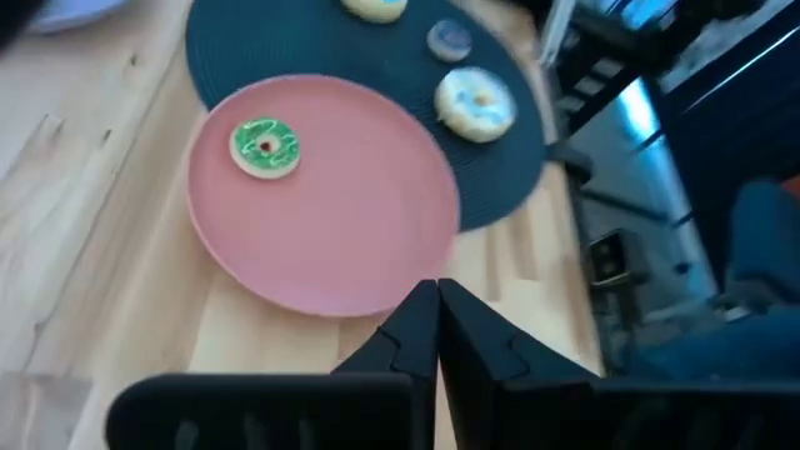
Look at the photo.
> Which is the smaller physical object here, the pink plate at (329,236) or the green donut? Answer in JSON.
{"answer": "green donut"}
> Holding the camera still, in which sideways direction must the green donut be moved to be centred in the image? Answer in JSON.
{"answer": "right"}
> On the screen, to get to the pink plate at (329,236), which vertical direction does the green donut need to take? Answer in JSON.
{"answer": "down"}
